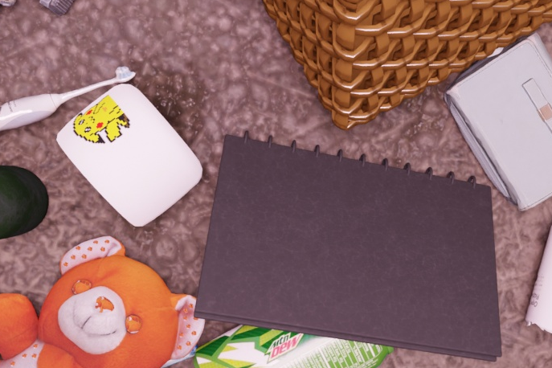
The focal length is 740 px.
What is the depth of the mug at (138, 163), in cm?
56.0
